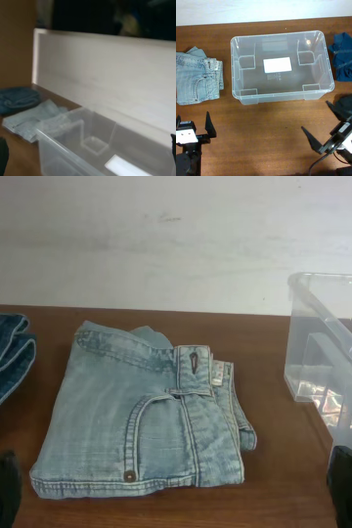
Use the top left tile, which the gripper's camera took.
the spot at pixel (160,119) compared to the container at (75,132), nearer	the container at (75,132)
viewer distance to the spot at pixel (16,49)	997mm
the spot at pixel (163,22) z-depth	590mm
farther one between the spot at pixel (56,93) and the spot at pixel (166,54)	the spot at pixel (56,93)
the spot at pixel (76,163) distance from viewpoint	304mm
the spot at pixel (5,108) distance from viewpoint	660mm
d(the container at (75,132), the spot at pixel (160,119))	360mm
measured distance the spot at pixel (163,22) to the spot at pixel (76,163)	569mm
